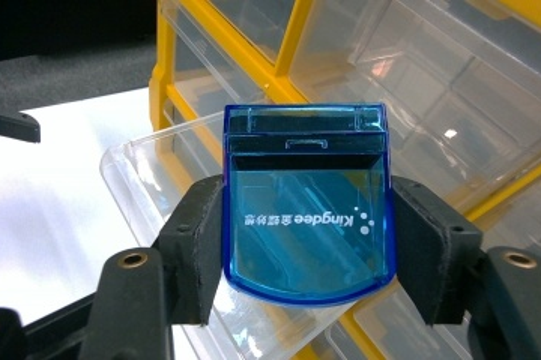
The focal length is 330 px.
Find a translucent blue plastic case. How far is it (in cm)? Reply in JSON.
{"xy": [310, 251], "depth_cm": 8.4}
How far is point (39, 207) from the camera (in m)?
0.32
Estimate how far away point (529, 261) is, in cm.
6.4
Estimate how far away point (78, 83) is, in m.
1.15
